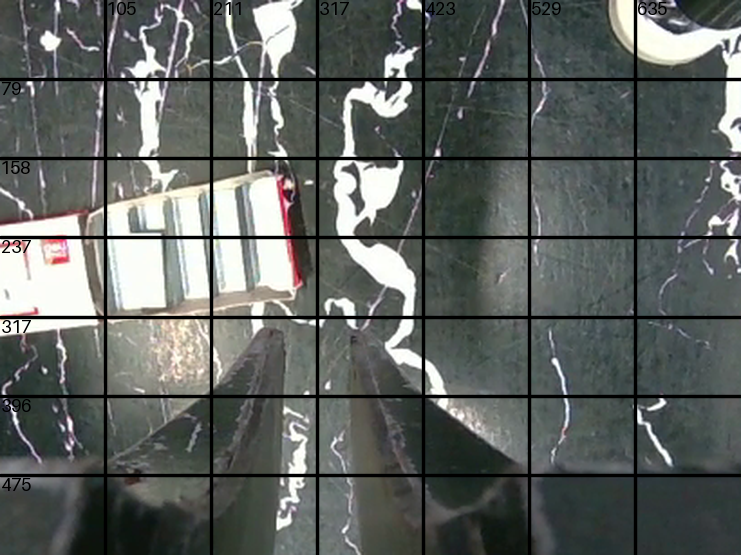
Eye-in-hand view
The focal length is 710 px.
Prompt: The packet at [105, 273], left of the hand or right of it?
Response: left

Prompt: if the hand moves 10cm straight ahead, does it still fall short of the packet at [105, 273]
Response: no

